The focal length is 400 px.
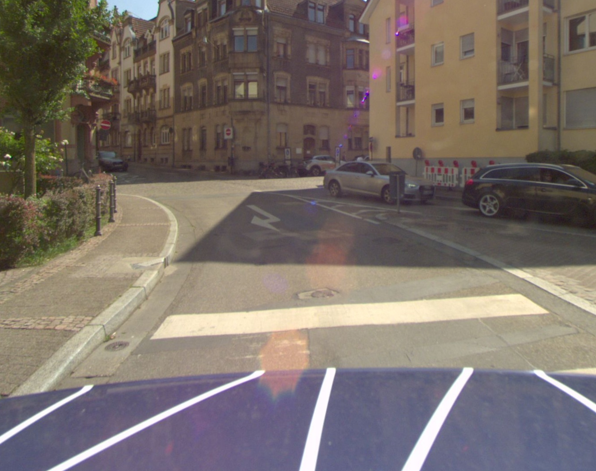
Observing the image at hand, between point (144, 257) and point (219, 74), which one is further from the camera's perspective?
point (219, 74)

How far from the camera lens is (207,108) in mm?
32617

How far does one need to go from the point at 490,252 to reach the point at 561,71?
37.5 ft

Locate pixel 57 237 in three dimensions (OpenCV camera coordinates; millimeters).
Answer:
(-3462, -16, 6298)

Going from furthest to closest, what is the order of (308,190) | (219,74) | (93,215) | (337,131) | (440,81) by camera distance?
(337,131) > (219,74) > (308,190) > (440,81) > (93,215)

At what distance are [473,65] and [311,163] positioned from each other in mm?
14323

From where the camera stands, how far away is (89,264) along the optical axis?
6408 millimetres

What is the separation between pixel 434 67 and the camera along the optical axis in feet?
56.5

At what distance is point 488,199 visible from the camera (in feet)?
32.9

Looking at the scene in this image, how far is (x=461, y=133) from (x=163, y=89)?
3152cm

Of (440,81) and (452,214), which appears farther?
(440,81)

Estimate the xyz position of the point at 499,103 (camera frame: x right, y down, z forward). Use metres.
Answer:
(7.99, -5.17, 14.76)

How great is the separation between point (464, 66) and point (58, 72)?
1450 cm

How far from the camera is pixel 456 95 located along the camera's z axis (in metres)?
16.3

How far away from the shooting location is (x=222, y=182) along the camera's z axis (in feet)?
77.4

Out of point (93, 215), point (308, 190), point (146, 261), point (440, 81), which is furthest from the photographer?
point (308, 190)

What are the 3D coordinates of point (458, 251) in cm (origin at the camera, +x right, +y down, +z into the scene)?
(278, 26, 689)

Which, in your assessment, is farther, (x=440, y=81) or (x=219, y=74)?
(x=219, y=74)

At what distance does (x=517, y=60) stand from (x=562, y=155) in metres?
5.12

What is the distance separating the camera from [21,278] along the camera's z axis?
5796mm

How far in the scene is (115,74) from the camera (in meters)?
47.4

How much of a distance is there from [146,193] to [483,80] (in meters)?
15.1

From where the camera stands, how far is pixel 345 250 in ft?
24.3
